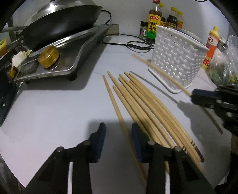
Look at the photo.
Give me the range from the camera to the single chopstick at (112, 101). 15.6 cm
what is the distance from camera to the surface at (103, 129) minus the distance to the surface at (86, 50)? -7.2 cm
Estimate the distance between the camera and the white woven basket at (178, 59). 11.8 cm
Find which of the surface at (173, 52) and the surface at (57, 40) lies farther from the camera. The surface at (57, 40)
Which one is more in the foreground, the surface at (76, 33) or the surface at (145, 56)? The surface at (76, 33)
